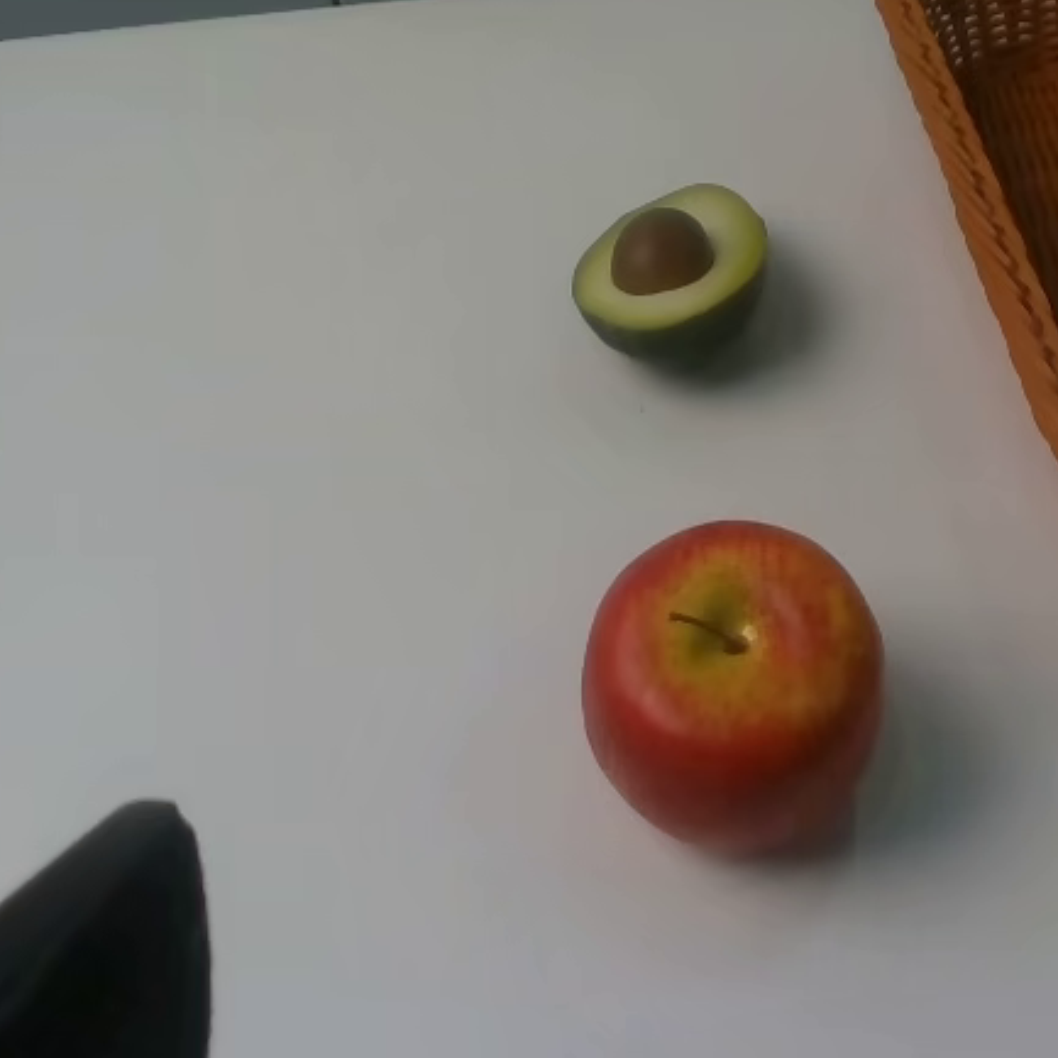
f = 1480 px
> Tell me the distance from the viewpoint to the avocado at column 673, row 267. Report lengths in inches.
18.8 inches.
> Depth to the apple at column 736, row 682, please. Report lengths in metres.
0.353 metres.
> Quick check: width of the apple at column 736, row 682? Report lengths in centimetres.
7.4 centimetres.
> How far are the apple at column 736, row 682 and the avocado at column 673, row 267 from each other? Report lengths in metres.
0.172 metres.
